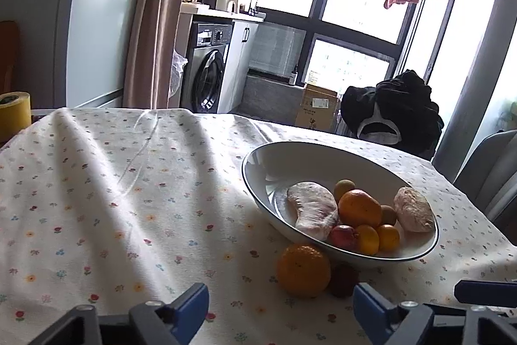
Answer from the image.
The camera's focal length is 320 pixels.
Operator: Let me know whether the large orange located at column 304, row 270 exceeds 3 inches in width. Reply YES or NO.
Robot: NO
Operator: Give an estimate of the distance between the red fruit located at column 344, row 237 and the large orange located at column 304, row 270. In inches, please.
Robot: 2.6 inches
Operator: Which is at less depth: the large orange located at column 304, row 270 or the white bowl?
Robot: the large orange
